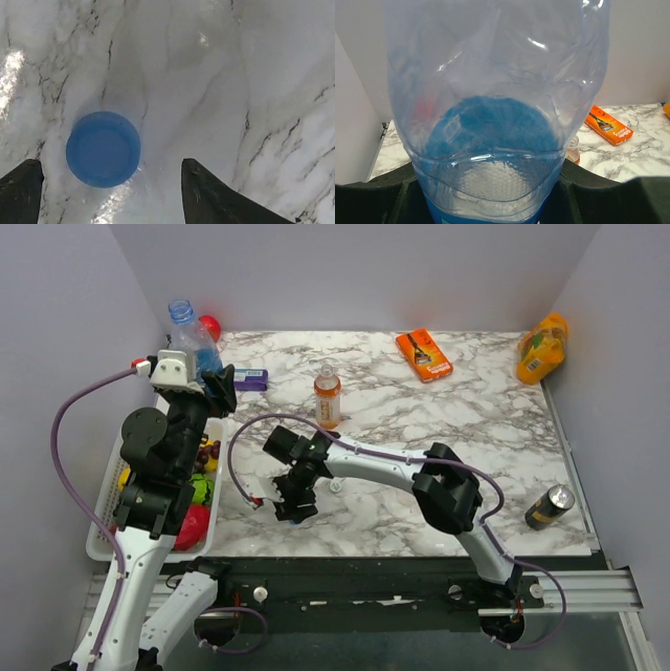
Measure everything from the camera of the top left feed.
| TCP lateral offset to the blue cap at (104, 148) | left by 0.3 centimeters |
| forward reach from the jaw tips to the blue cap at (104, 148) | 1.5 centimeters |
